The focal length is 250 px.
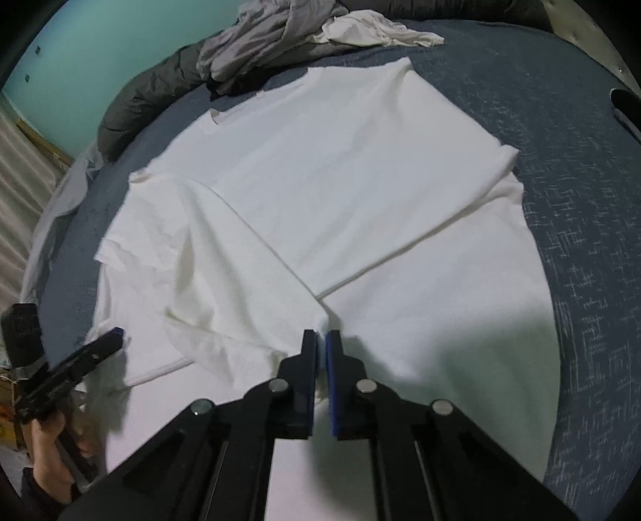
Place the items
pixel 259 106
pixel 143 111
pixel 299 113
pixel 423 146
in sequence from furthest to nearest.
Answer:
pixel 143 111, pixel 259 106, pixel 299 113, pixel 423 146

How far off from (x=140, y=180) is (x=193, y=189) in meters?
0.21

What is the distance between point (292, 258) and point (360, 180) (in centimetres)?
7.3

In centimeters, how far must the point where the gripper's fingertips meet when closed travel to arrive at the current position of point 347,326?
1.6

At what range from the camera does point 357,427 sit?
0.07 m

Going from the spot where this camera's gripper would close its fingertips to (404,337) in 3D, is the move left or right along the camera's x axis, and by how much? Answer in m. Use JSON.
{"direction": "right", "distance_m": 0.042}

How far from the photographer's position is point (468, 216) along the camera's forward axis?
0.421 feet

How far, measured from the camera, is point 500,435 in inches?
3.01

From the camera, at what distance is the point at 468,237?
12.4 centimetres

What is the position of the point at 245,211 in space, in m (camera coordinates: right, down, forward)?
(-0.062, -0.052, 0.193)

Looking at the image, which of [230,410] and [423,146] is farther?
[423,146]

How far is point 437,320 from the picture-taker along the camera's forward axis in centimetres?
11.4

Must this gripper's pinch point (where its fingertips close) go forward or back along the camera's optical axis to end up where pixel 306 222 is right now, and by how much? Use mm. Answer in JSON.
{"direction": "forward", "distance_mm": 38}

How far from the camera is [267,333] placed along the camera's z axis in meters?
0.14

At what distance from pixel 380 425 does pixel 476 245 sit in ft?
0.36

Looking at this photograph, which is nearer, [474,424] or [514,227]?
[474,424]

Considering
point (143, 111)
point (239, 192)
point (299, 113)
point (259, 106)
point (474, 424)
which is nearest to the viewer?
point (474, 424)

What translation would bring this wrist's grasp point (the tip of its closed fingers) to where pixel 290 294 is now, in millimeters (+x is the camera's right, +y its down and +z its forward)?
(-19, -24, 20)

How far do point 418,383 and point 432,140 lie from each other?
16.6cm

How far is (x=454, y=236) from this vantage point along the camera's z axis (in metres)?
0.13

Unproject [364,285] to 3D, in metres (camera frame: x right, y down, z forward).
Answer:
(0.025, 0.006, 0.138)

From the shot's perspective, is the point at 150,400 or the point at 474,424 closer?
the point at 474,424

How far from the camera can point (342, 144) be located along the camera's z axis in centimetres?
18.7

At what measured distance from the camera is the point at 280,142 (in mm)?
220

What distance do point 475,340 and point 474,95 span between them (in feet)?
0.83

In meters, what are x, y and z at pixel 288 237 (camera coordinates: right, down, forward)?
(-0.022, -0.026, 0.168)
